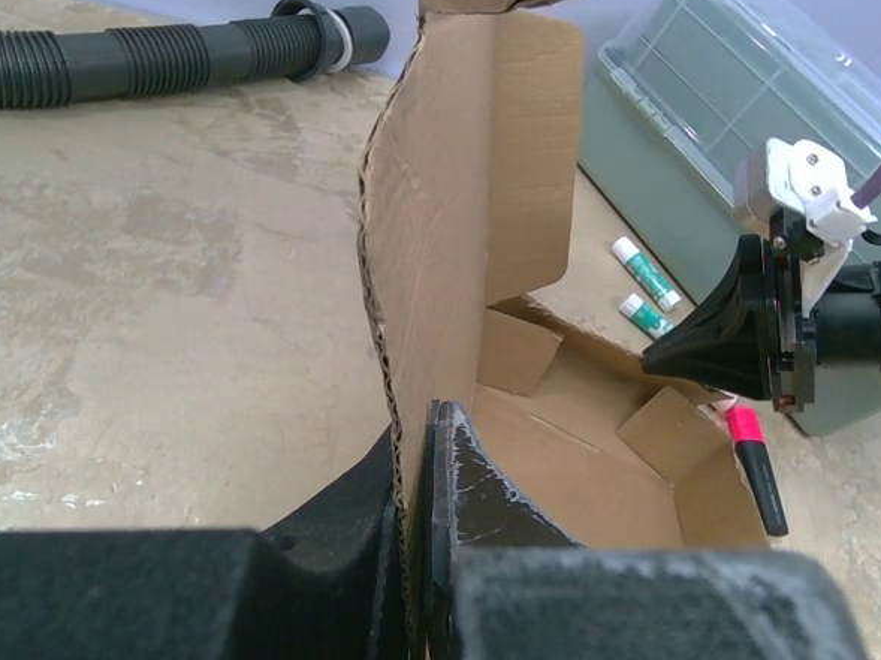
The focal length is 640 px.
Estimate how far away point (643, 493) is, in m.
0.446
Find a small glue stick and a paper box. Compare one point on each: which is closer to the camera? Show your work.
Small glue stick: at (628, 255), depth ≈ 60.9 cm
Paper box: at (602, 442), depth ≈ 45.8 cm
Depths: 45.8 < 60.9
Closer: paper box
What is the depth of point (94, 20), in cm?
50.9
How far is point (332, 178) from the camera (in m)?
0.514
